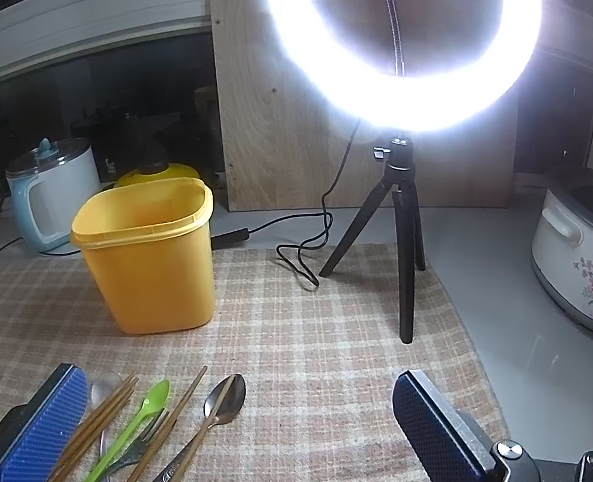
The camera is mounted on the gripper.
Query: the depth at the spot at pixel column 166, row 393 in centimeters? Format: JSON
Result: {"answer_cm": 31.4}
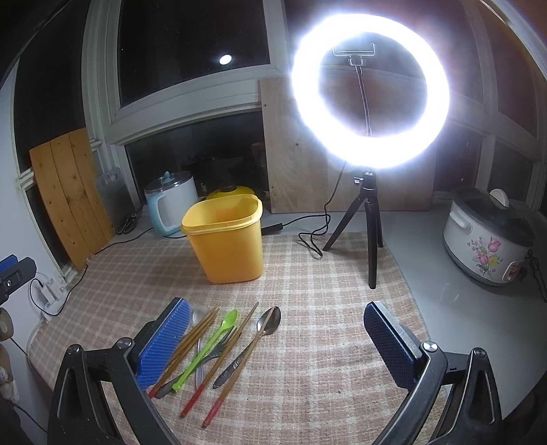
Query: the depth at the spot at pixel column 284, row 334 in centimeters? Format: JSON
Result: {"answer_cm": 30.7}
